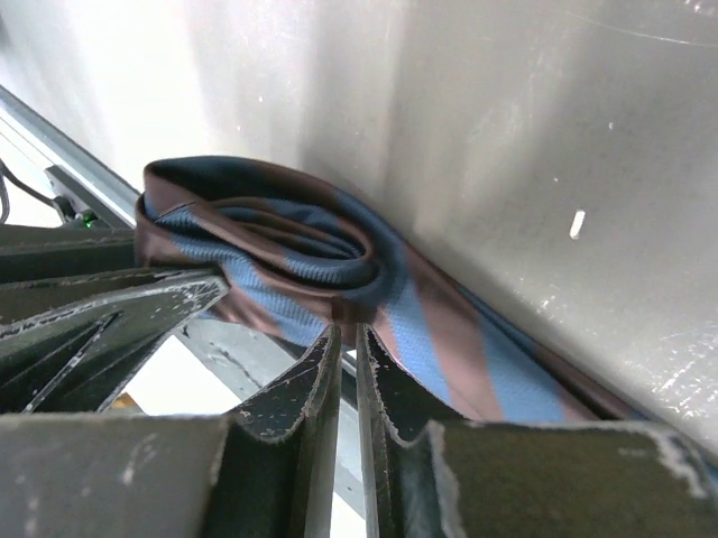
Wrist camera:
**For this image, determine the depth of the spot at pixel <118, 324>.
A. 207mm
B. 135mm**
B. 135mm

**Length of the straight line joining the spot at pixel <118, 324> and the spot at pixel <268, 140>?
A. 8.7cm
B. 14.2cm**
A. 8.7cm

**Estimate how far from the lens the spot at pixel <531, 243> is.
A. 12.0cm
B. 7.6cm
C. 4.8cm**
A. 12.0cm

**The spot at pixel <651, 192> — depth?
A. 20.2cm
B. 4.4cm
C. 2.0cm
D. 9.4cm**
D. 9.4cm

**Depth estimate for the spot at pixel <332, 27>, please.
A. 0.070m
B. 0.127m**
B. 0.127m

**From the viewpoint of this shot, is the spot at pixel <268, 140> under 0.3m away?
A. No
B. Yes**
B. Yes

